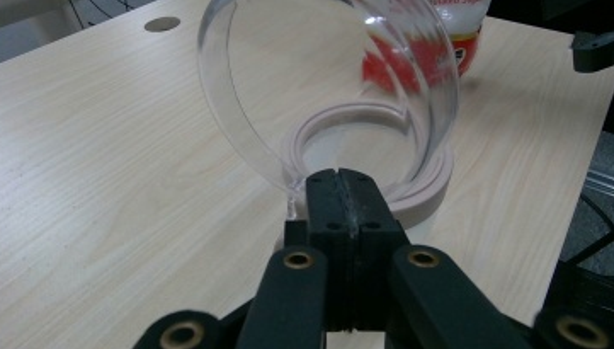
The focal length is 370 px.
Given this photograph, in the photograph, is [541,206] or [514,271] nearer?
[514,271]

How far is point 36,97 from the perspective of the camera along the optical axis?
1.265 ft

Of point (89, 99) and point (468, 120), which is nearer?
point (468, 120)

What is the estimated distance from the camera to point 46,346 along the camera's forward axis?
0.208m

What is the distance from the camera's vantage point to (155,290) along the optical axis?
22.9 cm

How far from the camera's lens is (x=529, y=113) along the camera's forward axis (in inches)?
13.15

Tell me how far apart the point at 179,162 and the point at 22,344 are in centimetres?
15.6

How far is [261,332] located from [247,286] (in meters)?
0.182

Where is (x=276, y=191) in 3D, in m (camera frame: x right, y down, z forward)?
(-0.023, 0.013, 0.282)

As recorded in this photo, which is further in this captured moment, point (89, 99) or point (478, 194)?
point (89, 99)

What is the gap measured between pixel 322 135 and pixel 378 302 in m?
0.118

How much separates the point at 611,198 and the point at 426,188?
42.44 inches

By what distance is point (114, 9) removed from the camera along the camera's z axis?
4.010ft

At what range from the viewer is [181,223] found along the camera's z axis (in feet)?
0.866

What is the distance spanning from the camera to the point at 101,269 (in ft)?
0.790

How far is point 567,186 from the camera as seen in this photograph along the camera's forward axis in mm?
272

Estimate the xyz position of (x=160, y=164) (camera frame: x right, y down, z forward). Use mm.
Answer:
(-122, -9, 308)
